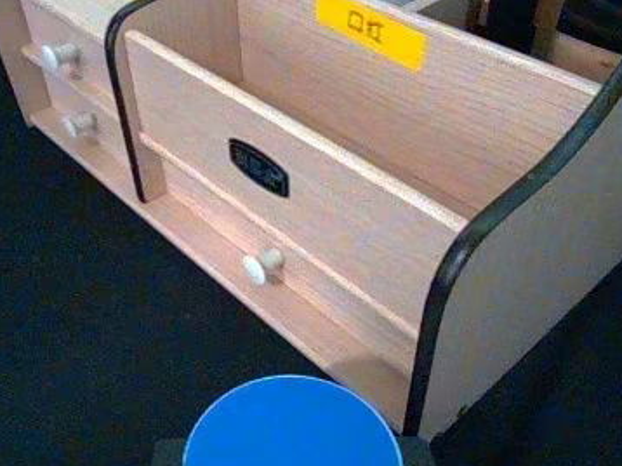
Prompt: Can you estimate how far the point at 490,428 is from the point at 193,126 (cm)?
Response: 14.8

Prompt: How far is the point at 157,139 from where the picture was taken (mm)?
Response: 277

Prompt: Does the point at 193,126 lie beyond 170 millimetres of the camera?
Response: yes

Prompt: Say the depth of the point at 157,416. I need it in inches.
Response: 9.4

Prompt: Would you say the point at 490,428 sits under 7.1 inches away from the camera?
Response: no

